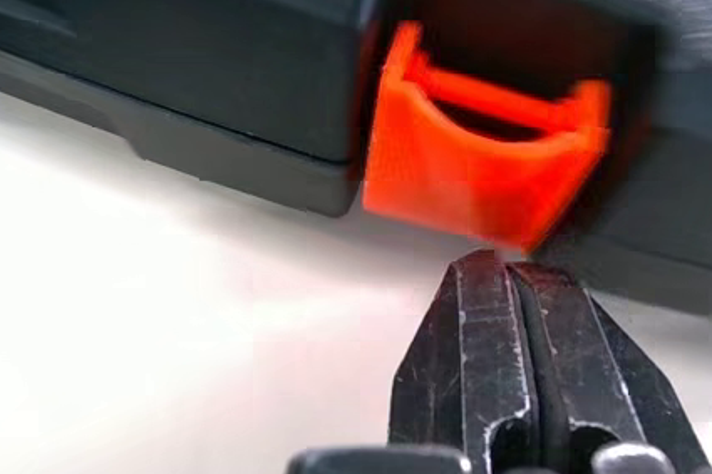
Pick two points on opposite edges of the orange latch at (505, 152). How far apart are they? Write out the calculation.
Actual size ≈ 2.8 cm
Opposite edges: (375, 111), (585, 177)
Apparent size = √((585 - 375)² + (177 - 111)²) = 220 px
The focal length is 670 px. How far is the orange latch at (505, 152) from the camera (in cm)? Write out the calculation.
Distance from the camera = focal length × actual size / apparent size = 670 × 2.8 / 220 = 8.5 cm
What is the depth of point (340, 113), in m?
0.09
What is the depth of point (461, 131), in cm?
7.7
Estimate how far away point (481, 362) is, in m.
0.07
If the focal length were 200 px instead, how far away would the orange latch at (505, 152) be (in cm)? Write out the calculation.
Distance from the camera = focal length × actual size / apparent size = 200 × 2.8 / 220 = 2.5 cm
